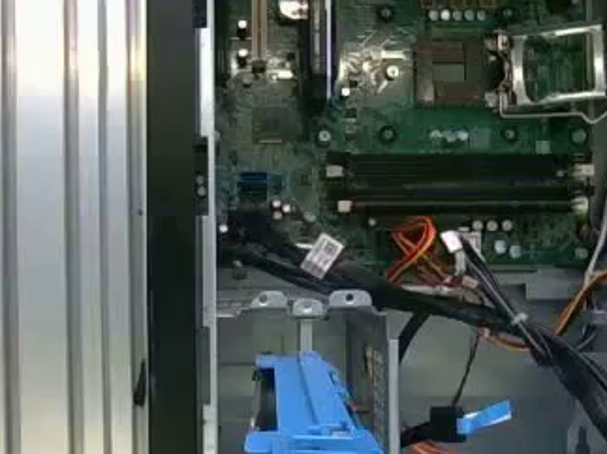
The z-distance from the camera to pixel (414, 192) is eighteen inches.
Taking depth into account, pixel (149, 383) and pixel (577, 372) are nine inches apart.
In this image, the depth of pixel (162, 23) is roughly twelve inches.
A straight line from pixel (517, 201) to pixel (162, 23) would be ten inches long.
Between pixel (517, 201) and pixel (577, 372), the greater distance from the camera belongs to pixel (517, 201).
